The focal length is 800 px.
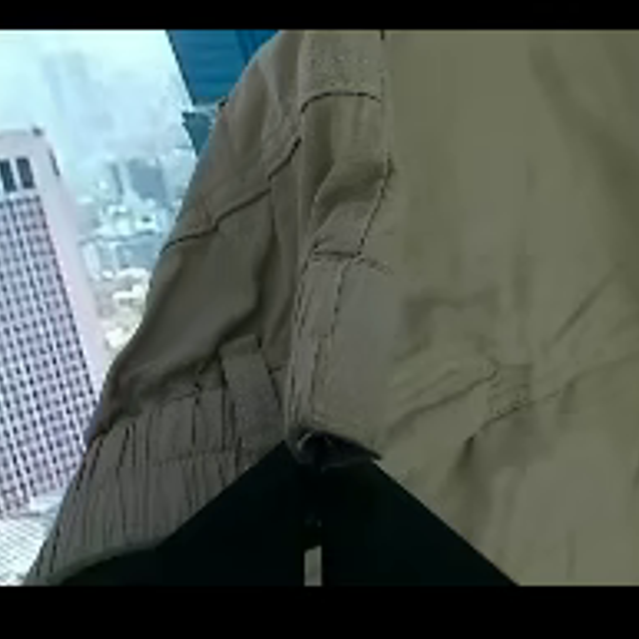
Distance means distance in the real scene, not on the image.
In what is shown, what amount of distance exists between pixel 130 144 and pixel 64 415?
7.6cm

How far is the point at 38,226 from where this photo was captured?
0.20 metres

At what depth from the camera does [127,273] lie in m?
0.21

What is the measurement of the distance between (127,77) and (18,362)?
8.4 centimetres

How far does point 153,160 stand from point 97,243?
0.098 feet

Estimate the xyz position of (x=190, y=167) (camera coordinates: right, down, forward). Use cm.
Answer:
(-3.7, -4.4, 22.8)

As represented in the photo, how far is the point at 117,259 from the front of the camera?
212 millimetres

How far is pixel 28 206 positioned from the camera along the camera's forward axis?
19.9 centimetres

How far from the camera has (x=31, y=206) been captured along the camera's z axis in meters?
0.20

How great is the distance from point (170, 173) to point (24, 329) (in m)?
0.06

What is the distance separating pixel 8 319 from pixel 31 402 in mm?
21

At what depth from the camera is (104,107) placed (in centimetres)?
21.4

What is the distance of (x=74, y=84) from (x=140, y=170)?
0.092 ft

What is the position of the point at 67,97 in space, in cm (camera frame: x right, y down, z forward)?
(-6.7, -5.9, 20.8)

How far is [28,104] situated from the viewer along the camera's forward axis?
0.20 meters

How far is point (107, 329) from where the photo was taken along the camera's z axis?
20.8 centimetres

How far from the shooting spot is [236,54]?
240mm

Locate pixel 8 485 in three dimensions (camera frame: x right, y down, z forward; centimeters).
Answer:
(-7.5, 4.0, 19.0)
